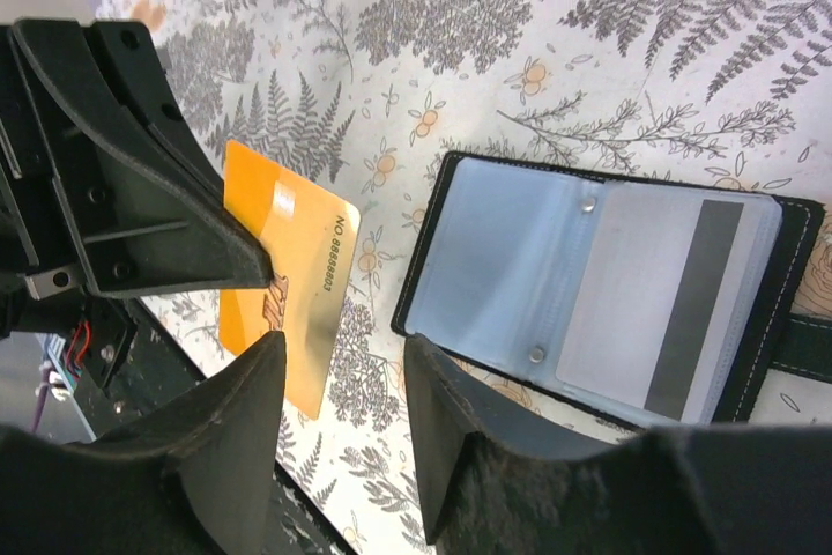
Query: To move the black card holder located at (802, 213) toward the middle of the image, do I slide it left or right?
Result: left
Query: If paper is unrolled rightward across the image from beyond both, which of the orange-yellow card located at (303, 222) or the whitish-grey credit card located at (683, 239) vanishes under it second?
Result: the whitish-grey credit card
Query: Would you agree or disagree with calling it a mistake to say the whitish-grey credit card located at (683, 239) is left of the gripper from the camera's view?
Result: agree
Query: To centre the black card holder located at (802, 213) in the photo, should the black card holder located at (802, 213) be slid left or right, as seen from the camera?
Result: left
